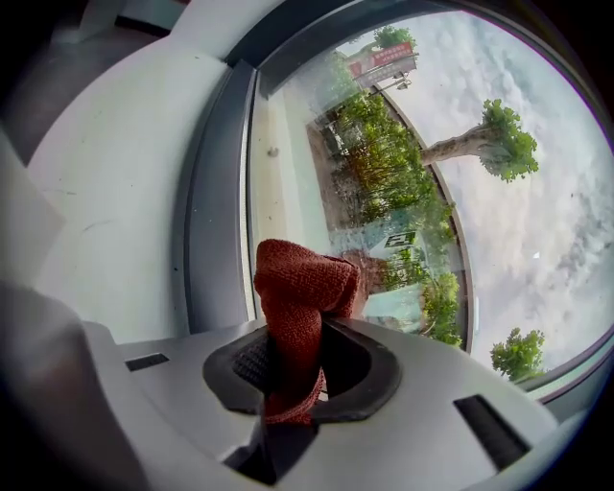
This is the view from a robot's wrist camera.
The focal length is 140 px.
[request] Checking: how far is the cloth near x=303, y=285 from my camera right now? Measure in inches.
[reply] 3.1 in
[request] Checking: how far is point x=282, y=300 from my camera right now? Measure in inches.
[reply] 3.1 in
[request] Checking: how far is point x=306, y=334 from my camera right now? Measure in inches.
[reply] 3.0 in
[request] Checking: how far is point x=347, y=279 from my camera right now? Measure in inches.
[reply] 3.3 in
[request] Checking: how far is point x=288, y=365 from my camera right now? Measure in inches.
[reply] 2.8 in
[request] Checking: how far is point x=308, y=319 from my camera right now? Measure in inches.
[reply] 3.1 in
